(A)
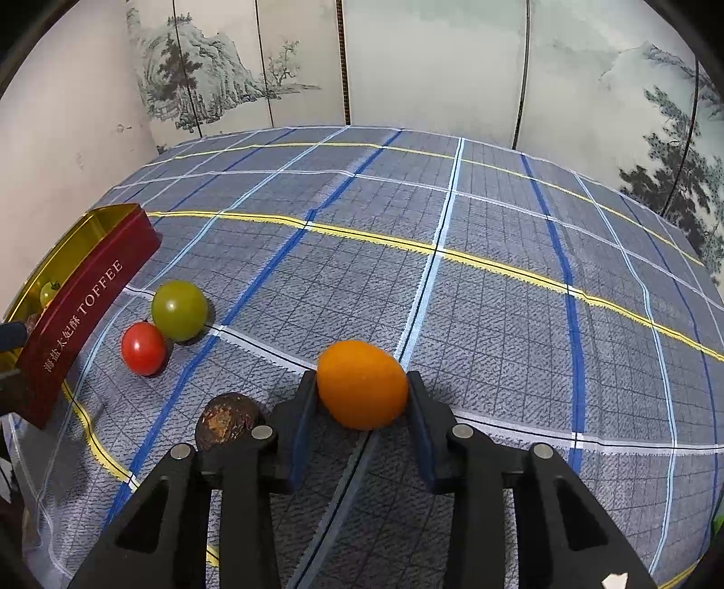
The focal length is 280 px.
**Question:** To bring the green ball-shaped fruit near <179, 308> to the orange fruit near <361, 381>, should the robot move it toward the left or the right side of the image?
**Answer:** right

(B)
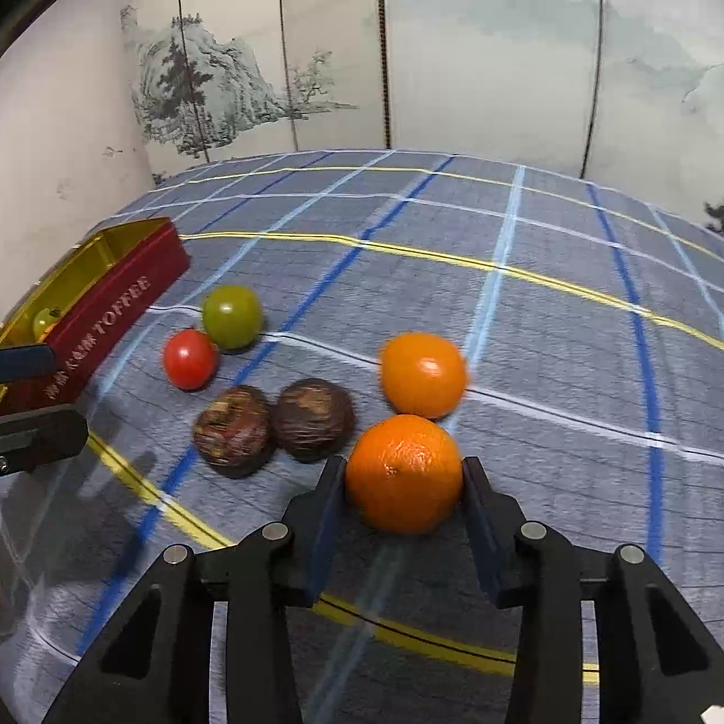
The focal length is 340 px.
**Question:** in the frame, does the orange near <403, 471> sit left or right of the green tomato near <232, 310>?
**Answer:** right

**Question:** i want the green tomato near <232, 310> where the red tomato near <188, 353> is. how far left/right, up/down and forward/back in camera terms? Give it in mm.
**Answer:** 19 mm to the left, 23 mm down, 13 mm back

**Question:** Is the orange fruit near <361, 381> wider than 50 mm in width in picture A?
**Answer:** no

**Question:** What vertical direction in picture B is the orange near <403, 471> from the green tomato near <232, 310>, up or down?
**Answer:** down

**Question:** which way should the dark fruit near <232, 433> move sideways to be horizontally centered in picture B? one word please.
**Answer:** right

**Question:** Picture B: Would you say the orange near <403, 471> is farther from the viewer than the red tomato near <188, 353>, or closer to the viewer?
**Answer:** closer

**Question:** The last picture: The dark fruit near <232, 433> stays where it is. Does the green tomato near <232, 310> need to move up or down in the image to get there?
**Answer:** down

